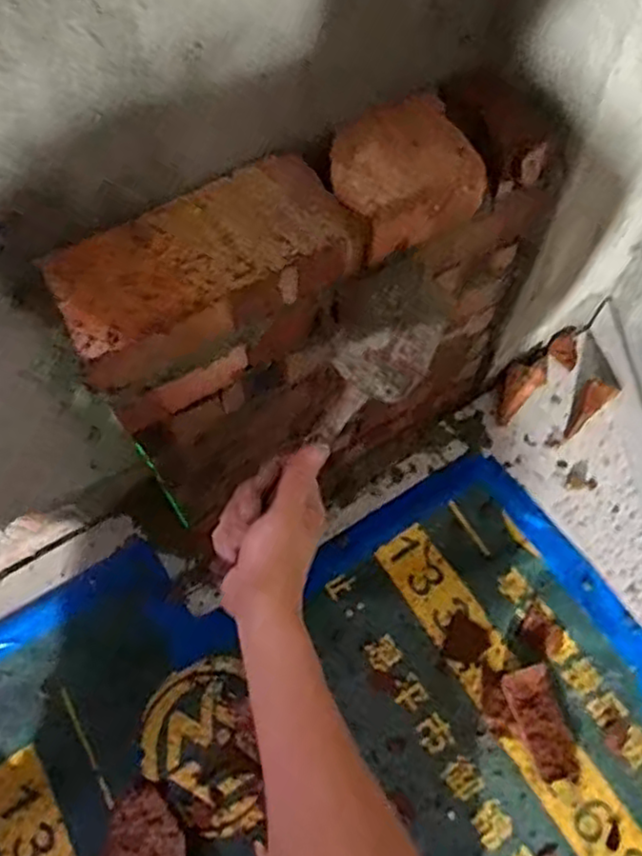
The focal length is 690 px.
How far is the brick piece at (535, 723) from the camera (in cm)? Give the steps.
Edges: (519, 668), (561, 781)
True span ≈ 12.7 cm
Span in the image = √((561 − 519)² + (781 − 668)²) = 121 px
Depth = focal length × true span / span in the image = 690 × 12.7 / 121 = 72.4 cm
